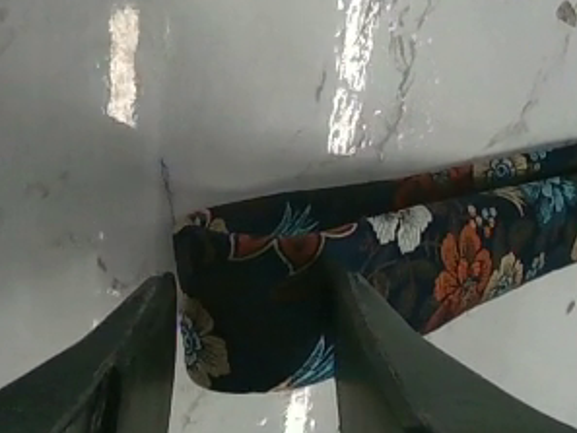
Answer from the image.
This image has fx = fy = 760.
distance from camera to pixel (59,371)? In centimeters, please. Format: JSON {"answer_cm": 9.4}
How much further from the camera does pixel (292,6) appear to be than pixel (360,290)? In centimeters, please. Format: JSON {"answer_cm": 3.6}
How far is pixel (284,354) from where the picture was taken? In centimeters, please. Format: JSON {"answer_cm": 15.0}
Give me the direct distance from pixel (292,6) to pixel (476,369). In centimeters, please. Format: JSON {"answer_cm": 14.8}
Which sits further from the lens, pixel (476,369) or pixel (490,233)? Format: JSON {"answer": "pixel (476,369)"}
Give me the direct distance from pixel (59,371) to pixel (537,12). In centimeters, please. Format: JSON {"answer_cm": 17.0}
